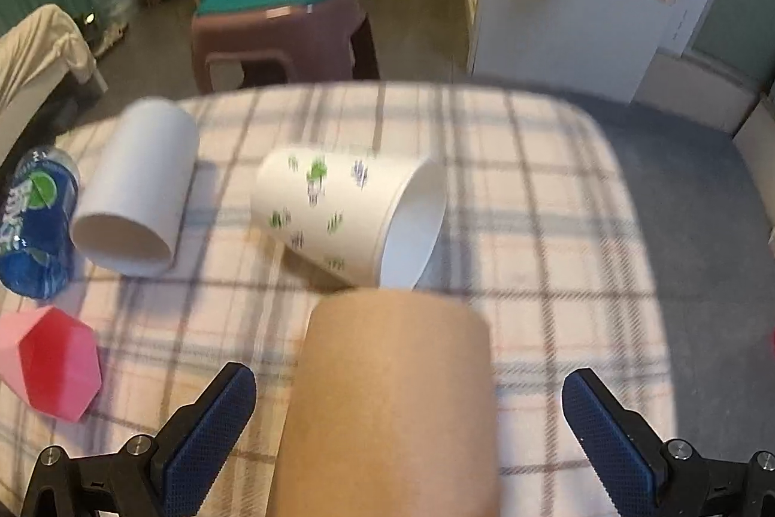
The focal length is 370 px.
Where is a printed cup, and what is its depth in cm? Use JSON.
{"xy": [344, 214], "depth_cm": 14.4}
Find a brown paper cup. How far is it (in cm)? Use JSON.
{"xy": [386, 434], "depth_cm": 9.0}
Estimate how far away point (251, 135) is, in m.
0.247
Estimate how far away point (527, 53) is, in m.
0.981
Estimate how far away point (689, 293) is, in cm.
74.3
